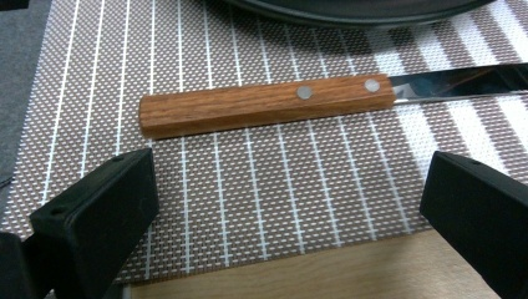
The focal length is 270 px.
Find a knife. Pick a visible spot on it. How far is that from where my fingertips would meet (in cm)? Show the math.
Where the fingertips would meet: at (287, 167), depth ~ 11.4 cm
Knife: at (268, 105), depth ~ 10.1 cm
Forward = object depth - fingertip depth = 10.1 - 11.4 = -1.3 cm
Right of the fingertips ~ -0.8 cm
Down from the fingertips ~ -2.4 cm
Total distance = sqrt(forward**2 + right**2 + down**2) = sqrt((-1.3)**2 + (-0.8)**2 + (-2.4)**2) = 2.8 cm
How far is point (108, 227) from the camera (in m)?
0.06
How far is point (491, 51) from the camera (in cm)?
12.6
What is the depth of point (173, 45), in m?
0.12
